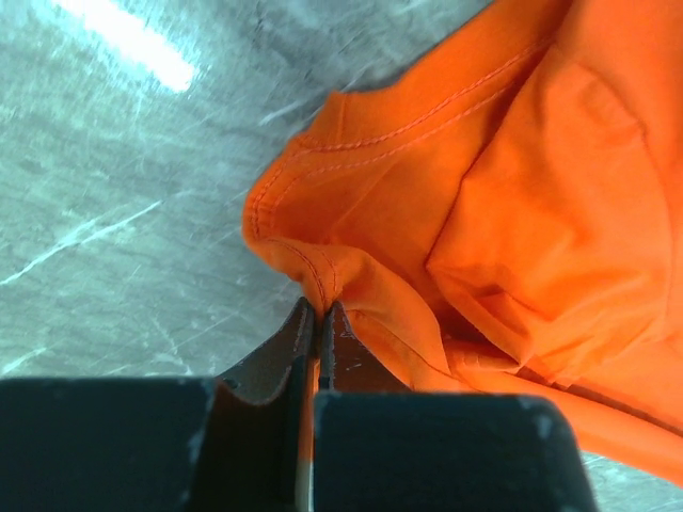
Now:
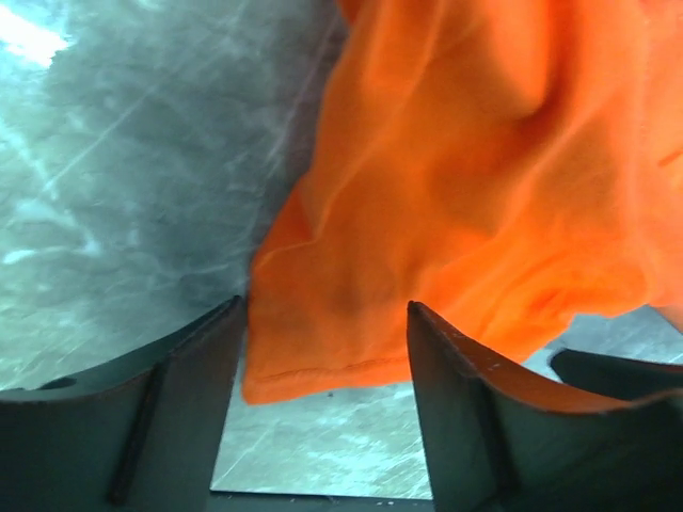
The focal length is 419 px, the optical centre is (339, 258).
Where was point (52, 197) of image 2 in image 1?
[174, 353]
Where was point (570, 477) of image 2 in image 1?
on the gripper
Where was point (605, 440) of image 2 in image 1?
on the gripper
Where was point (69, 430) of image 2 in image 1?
on the gripper
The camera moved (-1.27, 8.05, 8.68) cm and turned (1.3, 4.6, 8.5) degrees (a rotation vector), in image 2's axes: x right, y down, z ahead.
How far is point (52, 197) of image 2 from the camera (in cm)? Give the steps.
Same point in image 1: (174, 353)
Lens distortion: small
With the camera's turn undone = (174, 353) rotated by (-1.3, -4.6, -8.5) degrees = (150, 393)
Disparity in y = 393 - 197 = 196 px
Pixels from centre = 393 - 258 = 135 px
Depth = (focal length * move down - pixels from centre * move ahead) / disparity = (419 * 8.05 - 135 * 8.68) / 196 = (3372.95 - 1171.8) / 196 = 2201.15 / 196 = 11.2 cm
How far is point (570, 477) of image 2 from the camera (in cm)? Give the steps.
Same point in image 1: it moves with the camera, so can't triangulate
Depth by eye: about 4.8 cm
